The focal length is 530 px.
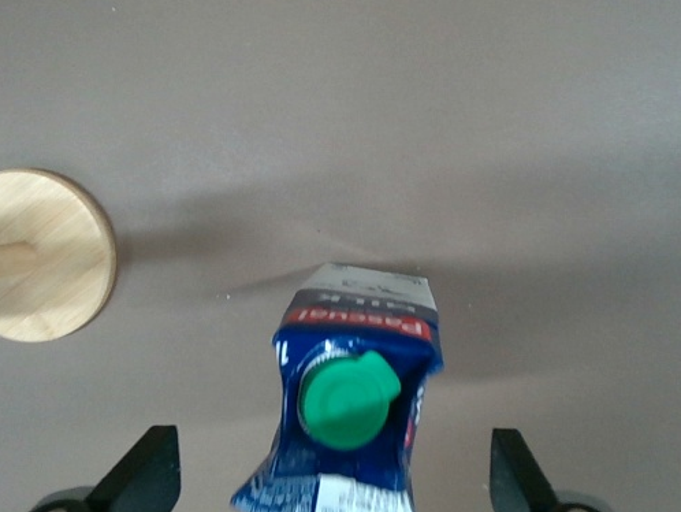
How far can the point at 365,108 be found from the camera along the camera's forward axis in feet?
1.173

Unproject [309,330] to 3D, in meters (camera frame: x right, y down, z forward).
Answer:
(-0.011, 0.026, 0.188)

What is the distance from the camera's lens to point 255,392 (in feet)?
1.267

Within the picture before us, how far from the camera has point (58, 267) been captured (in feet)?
1.235

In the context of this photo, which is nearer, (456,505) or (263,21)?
(263,21)

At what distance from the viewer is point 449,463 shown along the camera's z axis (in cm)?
38.1

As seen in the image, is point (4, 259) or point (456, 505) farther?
point (456, 505)

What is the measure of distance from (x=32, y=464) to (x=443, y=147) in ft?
1.256

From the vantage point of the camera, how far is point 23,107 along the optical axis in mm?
376

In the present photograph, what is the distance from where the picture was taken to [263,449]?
391 mm

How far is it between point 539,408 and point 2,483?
1.328 ft

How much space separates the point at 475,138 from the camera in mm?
354

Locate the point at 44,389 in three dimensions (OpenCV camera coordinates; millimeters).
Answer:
(-218, 98, 399)

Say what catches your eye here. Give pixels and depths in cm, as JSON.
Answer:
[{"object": "milk", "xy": [349, 423], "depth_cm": 17.9}]

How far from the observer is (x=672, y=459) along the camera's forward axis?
14.45 inches

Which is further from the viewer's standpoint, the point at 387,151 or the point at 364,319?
the point at 387,151

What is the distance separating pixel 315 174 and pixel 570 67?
0.185 metres

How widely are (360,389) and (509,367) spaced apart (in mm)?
224
